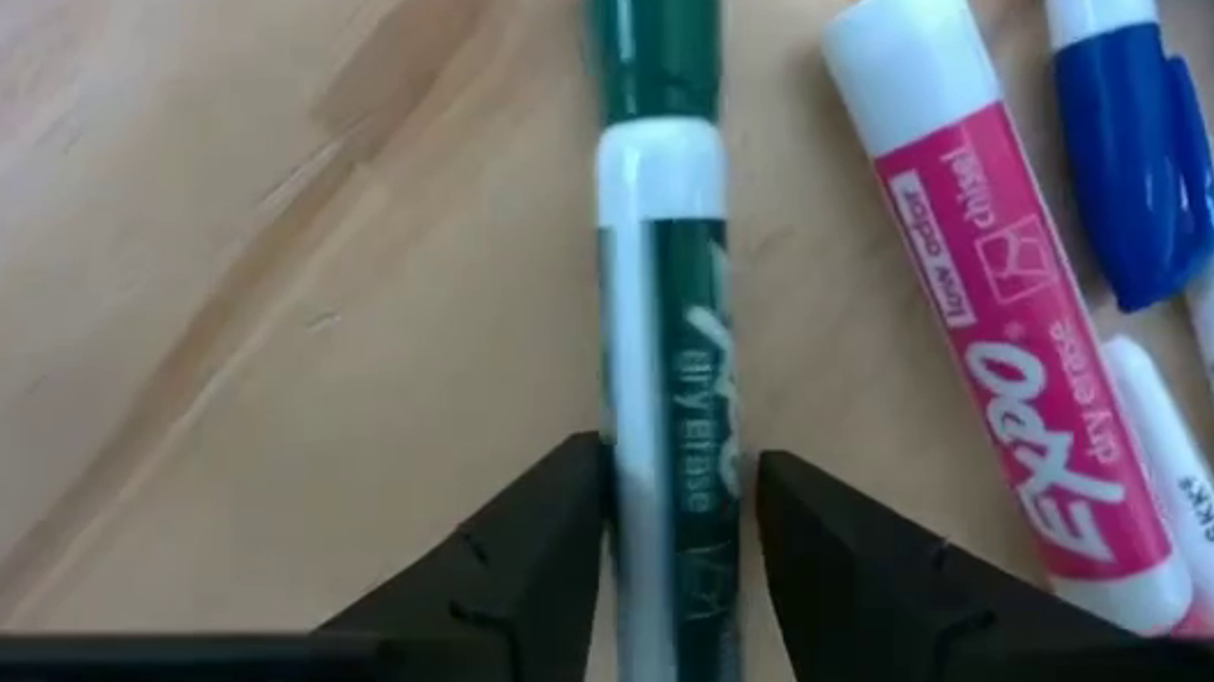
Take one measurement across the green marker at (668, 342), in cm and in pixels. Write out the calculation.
True size ≈ 1.6 cm
Opposite edges: (604, 345), (731, 340)
Size in pixels = √((731 − 604)² + (345 − 340)²) = 127 px
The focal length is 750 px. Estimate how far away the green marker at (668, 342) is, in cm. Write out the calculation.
Distance = focal length × true size ÷ size in pixels = 750 × 1.6 ÷ 127 = 9.4 cm
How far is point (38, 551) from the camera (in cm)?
9.7
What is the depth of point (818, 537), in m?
0.082
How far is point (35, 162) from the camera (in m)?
0.091
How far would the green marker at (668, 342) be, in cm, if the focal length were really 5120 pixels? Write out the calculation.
Distance = focal length × true size ÷ size in pixels = 5120 × 1.6 ÷ 127 = 64.5 cm
